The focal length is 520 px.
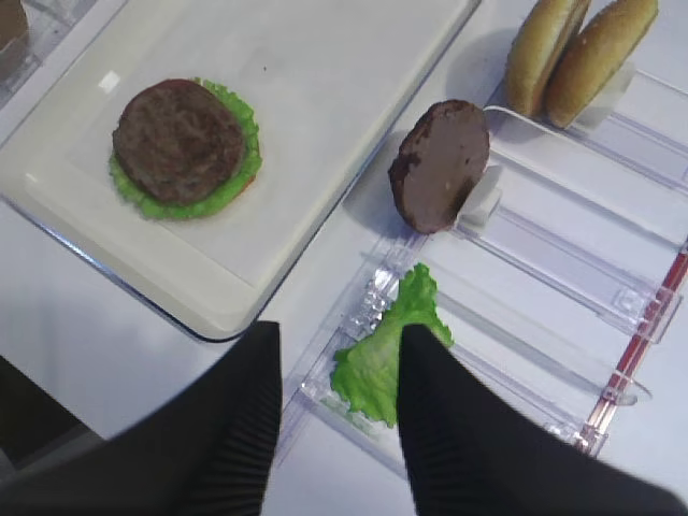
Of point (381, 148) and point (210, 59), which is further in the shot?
point (210, 59)

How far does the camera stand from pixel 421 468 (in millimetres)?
96

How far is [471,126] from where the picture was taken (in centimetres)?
34.6

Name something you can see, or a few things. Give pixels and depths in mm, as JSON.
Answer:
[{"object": "bright green ruffled lettuce leaf", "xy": [384, 347], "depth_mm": 306}]

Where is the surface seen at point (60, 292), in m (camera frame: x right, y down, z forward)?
(-0.217, 0.039, 0.402)

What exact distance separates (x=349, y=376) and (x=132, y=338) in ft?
0.55

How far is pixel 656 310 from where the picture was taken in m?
0.36

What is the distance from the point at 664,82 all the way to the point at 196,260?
0.38m

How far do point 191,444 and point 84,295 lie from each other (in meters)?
0.38

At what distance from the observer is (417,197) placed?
1.092 feet

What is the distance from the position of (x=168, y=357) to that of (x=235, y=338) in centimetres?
5.1

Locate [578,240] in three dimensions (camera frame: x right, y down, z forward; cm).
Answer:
(16.6, -0.1, 37.7)

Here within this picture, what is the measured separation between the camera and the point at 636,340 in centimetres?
35.3

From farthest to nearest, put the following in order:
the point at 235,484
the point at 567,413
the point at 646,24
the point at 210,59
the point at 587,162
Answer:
the point at 210,59
the point at 587,162
the point at 567,413
the point at 646,24
the point at 235,484

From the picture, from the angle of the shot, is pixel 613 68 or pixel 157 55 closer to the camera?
pixel 613 68

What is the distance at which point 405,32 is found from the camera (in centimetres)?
43.5

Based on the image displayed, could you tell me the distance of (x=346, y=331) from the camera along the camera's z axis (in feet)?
1.22

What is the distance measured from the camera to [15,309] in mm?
402
